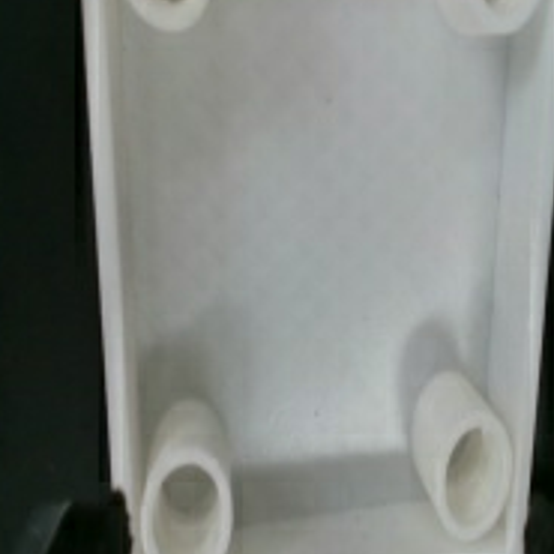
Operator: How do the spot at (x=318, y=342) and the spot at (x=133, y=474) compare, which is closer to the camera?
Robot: The spot at (x=133, y=474)
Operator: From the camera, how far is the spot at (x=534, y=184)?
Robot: Approximately 7.0 inches
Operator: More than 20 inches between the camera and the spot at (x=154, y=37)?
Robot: No
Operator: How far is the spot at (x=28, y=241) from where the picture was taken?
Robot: Approximately 7.2 inches
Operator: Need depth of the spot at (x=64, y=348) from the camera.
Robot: Approximately 7.5 inches
